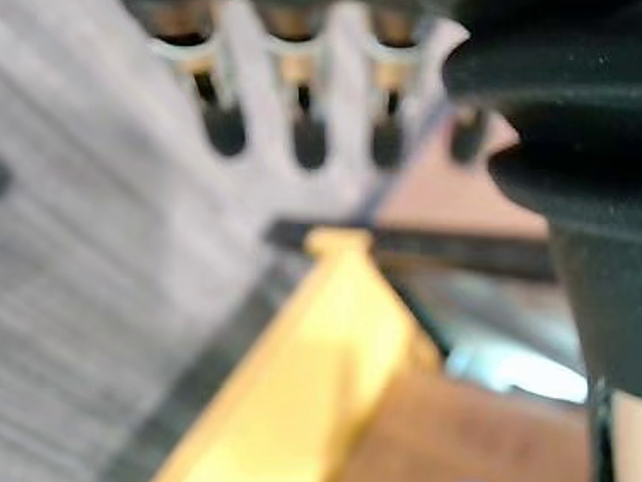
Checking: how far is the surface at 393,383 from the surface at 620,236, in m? 0.540 m
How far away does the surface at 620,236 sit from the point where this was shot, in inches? 2.4 in
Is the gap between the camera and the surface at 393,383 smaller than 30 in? yes
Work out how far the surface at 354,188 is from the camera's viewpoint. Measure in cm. 79.2 cm
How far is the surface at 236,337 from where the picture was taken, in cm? 68.2 cm
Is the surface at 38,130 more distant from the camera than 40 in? no
